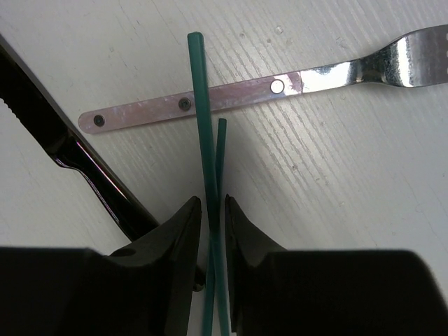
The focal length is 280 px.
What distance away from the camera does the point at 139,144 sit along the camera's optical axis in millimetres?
149

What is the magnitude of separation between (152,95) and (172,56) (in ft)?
0.07

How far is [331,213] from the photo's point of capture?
0.495ft

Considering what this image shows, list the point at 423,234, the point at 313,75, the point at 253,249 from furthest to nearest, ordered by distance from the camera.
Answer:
the point at 423,234 > the point at 313,75 > the point at 253,249

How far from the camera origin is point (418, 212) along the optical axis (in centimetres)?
14.9

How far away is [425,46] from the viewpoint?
4.74 inches

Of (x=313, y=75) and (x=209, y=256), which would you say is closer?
(x=313, y=75)

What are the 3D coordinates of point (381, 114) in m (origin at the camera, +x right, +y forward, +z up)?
(0.081, 0.141, 0.030)

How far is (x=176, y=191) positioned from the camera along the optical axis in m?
0.15

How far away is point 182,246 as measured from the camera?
82 mm

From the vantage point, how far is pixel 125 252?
2.91 inches

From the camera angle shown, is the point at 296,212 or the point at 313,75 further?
the point at 296,212

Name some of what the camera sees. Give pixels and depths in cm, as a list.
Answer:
- pink-handled fork [140,112]: 14.1 cm
- dark knife [77,154]: 14.6 cm

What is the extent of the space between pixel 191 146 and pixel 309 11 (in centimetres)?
9.0

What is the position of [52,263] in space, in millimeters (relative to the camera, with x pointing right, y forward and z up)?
(-21, 33, -11)

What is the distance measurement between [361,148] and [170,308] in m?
0.12

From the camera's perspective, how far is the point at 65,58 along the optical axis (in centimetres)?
14.3

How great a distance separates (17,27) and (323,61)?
6.27 inches
